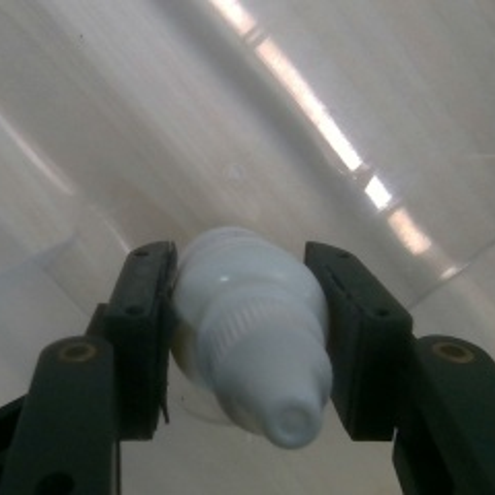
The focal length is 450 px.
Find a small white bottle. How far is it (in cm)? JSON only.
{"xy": [248, 349], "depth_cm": 6.9}
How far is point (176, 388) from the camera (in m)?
0.16
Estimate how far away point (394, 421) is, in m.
0.07
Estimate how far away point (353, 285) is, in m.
0.09
